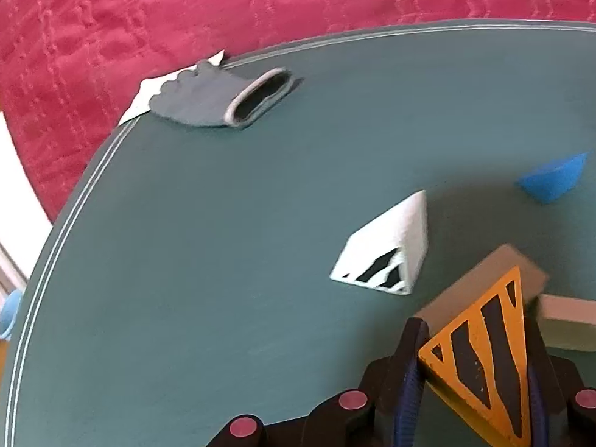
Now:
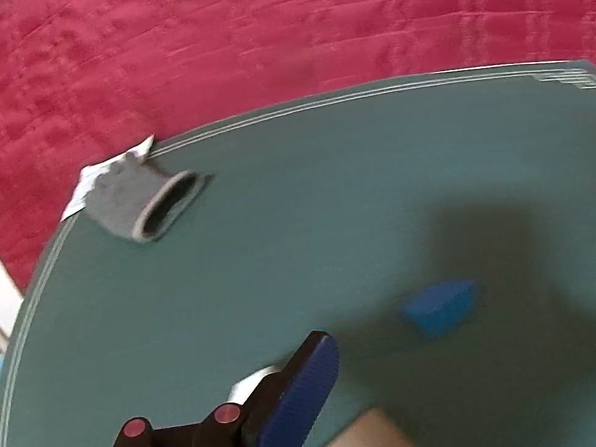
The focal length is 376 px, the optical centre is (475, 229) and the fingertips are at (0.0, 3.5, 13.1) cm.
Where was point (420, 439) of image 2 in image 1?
[551, 273]
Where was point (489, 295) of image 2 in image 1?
[587, 178]
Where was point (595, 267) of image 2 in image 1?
out of view
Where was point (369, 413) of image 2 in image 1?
[502, 246]
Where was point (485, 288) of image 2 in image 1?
[584, 171]
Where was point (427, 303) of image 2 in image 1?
[545, 168]
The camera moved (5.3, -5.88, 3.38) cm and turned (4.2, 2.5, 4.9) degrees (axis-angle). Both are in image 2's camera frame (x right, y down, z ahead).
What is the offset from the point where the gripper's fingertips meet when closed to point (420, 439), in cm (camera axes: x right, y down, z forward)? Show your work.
In image 1: (551, 273)
Lens distortion: too large to triangulate
Estimated depth ≈ 14.8 cm
Right of the camera ≈ -2.4 cm
Down from the camera ≈ 9.4 cm
Offset = (right, down, depth) - fingertips = (-2.4, 9.4, 14.8) - (0.0, 3.5, 13.1) = (-2.4, 5.9, 1.7) cm
Between the fingers? no
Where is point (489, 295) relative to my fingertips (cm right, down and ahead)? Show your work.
In image 1: (587, 178)
Lens distortion: small
Corrected for the turn = (587, 178) rotated by (-4.2, -2.5, -4.9) degrees = (565, 198)
Parallax in y = 198 - 295 = -97 px
Pixels from centre = 198 - 229 = -31 px
Depth = (focal length · move down - pixels from centre · move ahead) / parallax = (376 · (-5.88) - (-31) · 3.38) / (-97) = (-2210.88 - (-104.78)) / (-97) = -2106.1 / (-97) = 21.7 cm
Right of the camera = (x - centre x) · depth / focal length = (489 - 475) · 21.7 / 376 = 0.8 cm
Down from the camera = (y - centre y) · depth / focal length = (295 - 229) · 21.7 / 376 = 3.8 cm
Offset = (right, down, depth) - fingertips = (0.8, 3.8, 21.7) - (0.0, 3.5, 13.1) = (0.8, 0.3, 8.6) cm
Between the fingers? no
